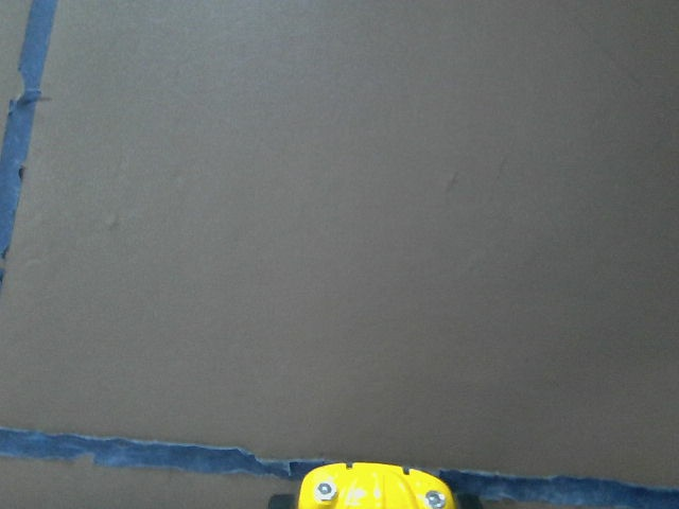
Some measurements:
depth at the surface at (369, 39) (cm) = 19.7
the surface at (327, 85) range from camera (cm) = 19.4
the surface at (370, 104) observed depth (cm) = 19.3
